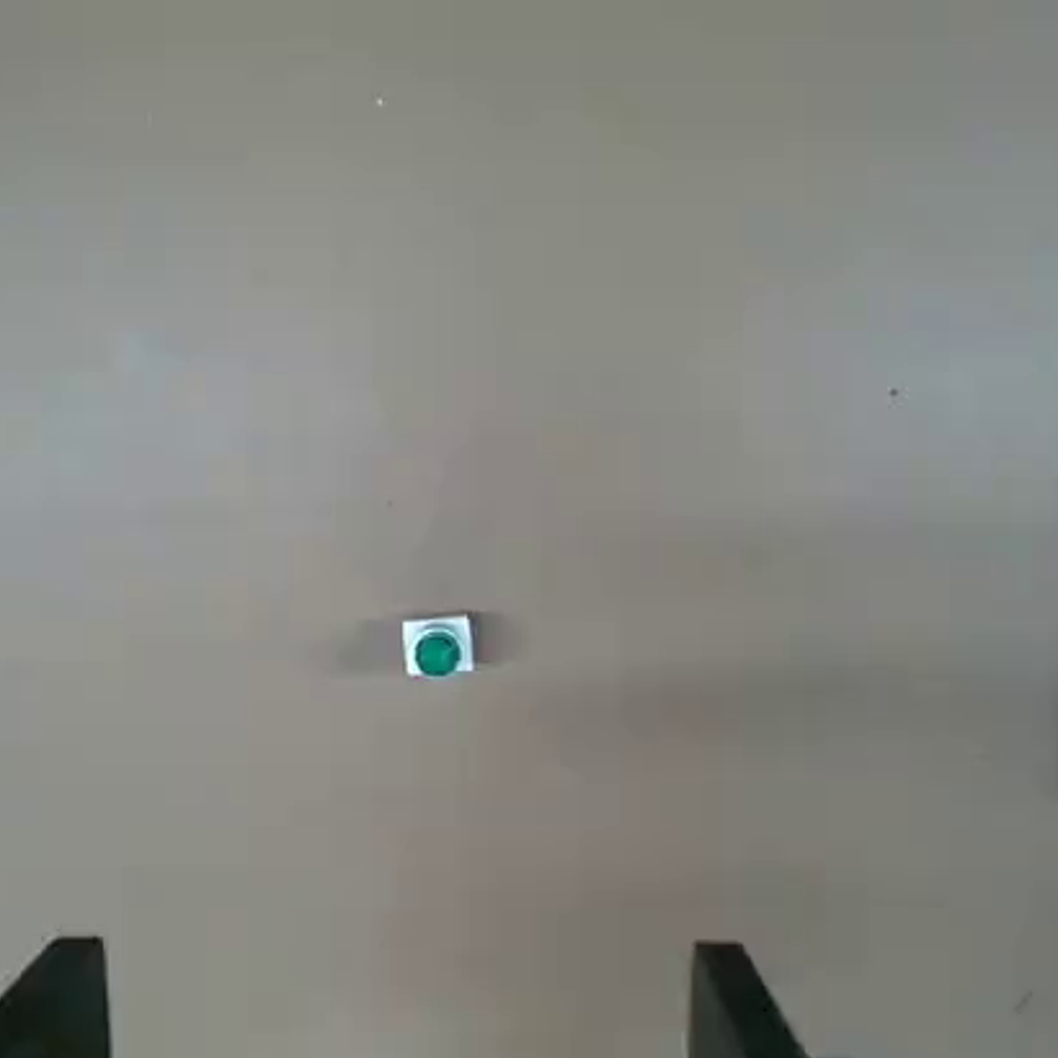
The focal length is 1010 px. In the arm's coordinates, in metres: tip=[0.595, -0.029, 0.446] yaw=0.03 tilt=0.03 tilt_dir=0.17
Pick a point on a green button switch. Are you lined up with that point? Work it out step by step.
Green button switch: pixel (437, 646)
Spot straight below the gripper: (437, 640)
Offset right in the picture ≈ 0.000 m
Offset up in the picture ≈ -0.003 m
Picture right, in the arm's axes = (cos(yaw), sin(yaw)) = (cos(0.03), sin(0.03)) = (1.000, 0.030)
Picture up, in the arm's axes = (-sin(yaw), cos(yaw)) = (-0.030, 1.000)
Move = offset right × picture right + offset up × picture up = 0.000 × (1.000, 0.030) + (-0.003) × (-0.030, 1.000) = (0.000, -0.003) m
Goal = tip + move = (0.595, -0.029) + (0.000, -0.003) = (0.595, -0.032) m
Distance to move = √(0.000² + (-0.003)²) = 0.003 m
Lined up (within 0.02 m)? 0.003 < 0.02, so yes
